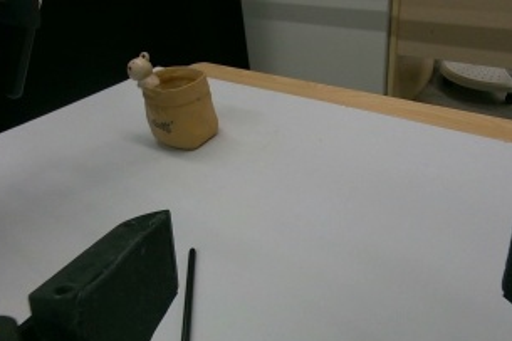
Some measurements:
- the small tan pouch-like cup size along longest axis: 10.3 cm
- the small tan pouch-like cup width estimate: 7.3 cm
- the thin black stick observed depth: 26.7 cm
